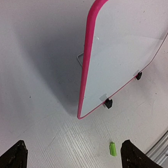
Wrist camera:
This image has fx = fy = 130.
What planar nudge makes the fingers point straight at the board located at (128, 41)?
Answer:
Right: 7 cm, then up: 7 cm
